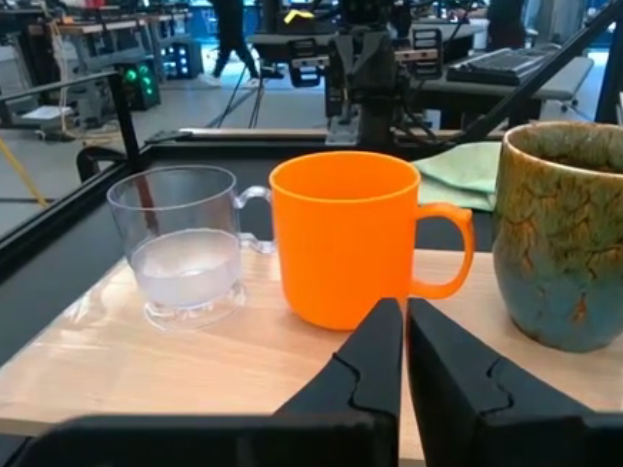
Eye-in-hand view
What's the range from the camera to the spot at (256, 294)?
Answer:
Its depth is about 29.3 cm.
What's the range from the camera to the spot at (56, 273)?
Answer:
Its depth is about 40.9 cm.
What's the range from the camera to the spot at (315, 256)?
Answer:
Its depth is about 22.9 cm.
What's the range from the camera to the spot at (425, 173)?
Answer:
Its depth is about 57.7 cm.
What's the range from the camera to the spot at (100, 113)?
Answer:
Its depth is about 386.9 cm.
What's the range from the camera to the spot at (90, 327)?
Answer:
Its depth is about 27.3 cm.
